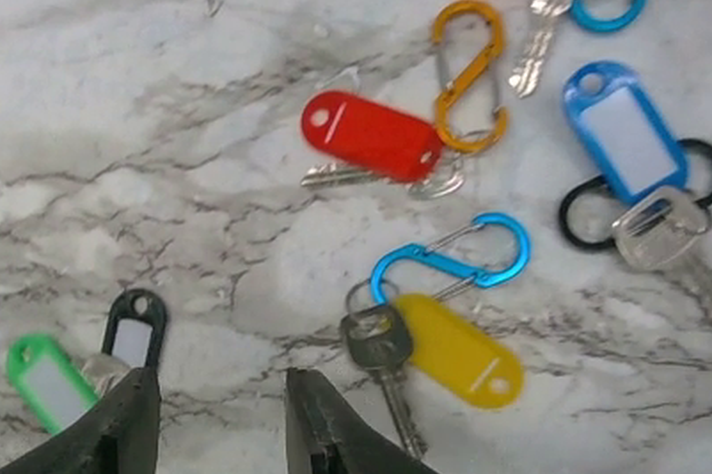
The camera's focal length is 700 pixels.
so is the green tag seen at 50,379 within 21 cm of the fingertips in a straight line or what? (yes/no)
yes
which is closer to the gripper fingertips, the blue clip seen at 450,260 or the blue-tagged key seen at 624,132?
the blue clip
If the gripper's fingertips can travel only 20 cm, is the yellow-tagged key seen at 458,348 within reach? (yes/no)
yes
